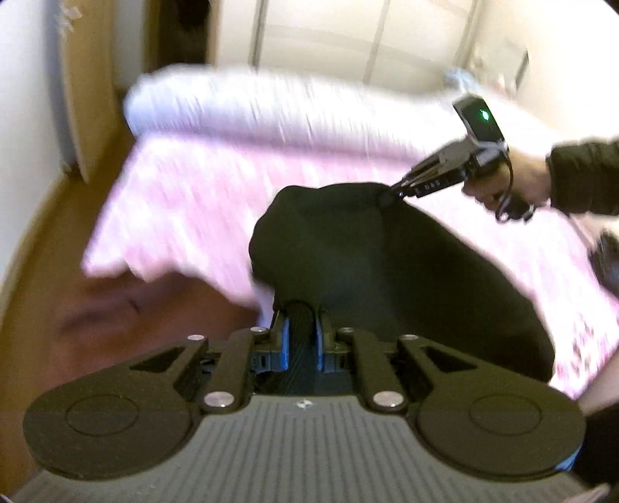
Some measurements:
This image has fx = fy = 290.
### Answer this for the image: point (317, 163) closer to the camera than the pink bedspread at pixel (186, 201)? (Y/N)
N

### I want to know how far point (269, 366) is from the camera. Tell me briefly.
Depth: 9.9 cm.

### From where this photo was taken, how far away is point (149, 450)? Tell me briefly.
Around 4.1 cm.

